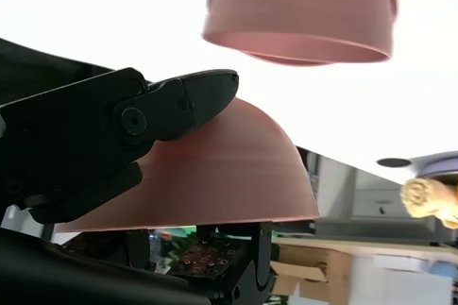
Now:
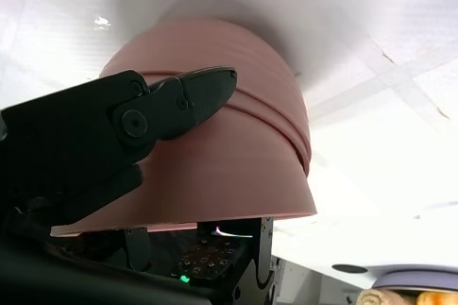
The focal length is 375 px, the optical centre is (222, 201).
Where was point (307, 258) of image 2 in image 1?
[349, 154]
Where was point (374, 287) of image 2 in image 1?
[418, 176]
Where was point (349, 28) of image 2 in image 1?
out of view
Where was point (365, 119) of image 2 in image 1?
out of view
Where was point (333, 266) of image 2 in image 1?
[377, 161]
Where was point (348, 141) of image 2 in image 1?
[413, 15]
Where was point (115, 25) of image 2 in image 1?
out of view
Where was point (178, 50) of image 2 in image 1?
out of view
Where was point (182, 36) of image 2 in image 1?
out of view
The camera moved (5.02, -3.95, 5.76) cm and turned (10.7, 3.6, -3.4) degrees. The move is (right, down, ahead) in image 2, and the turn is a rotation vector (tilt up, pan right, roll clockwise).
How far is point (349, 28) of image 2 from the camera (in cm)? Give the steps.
In image 1: out of view, so can't triangulate
Estimated depth ≈ 18.4 cm
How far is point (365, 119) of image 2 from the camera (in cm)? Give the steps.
In image 1: out of view, so can't triangulate
Estimated depth ≈ 25.3 cm
